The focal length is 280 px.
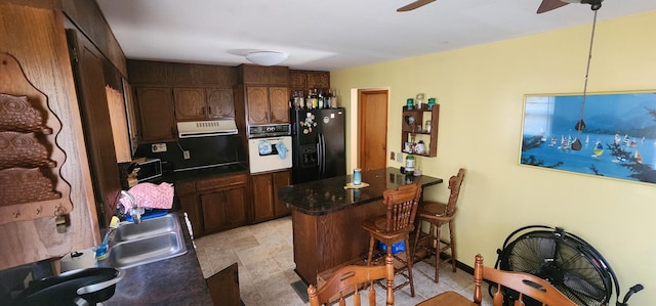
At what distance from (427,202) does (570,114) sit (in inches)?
61.0

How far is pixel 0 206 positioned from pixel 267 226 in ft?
11.5

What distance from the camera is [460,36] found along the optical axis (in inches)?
89.7

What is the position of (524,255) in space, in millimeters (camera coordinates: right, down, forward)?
(1624, 848, 2318)

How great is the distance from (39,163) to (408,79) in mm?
3242

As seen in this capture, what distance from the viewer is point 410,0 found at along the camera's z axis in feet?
4.97

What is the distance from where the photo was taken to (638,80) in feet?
5.87

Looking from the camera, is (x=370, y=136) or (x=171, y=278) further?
(x=370, y=136)

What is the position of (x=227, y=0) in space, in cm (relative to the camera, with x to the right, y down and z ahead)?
(-54, -81, 149)

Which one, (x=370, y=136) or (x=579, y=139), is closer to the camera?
(x=579, y=139)

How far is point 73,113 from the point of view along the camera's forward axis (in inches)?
31.5

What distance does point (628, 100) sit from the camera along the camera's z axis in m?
1.81

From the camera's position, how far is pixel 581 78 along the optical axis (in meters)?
2.02

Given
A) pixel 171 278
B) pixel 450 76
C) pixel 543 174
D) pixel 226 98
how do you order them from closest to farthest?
pixel 171 278 → pixel 543 174 → pixel 450 76 → pixel 226 98

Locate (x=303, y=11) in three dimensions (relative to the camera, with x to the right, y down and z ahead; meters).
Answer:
(-0.14, -0.84, 1.66)

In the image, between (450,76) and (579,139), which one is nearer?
(579,139)

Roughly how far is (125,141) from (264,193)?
2244 mm

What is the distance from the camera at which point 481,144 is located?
2.70 m

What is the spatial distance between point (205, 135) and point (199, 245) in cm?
143

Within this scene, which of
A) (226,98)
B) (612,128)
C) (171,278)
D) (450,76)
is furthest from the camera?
(226,98)

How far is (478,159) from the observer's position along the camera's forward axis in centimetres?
275

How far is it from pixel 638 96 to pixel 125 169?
11.1 feet

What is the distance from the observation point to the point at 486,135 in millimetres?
2648
